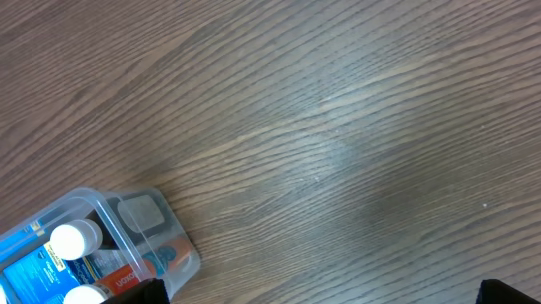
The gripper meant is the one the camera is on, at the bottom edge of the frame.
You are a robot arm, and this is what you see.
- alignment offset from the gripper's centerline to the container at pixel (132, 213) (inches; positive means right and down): (-7, 3)
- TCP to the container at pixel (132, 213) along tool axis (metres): 0.19
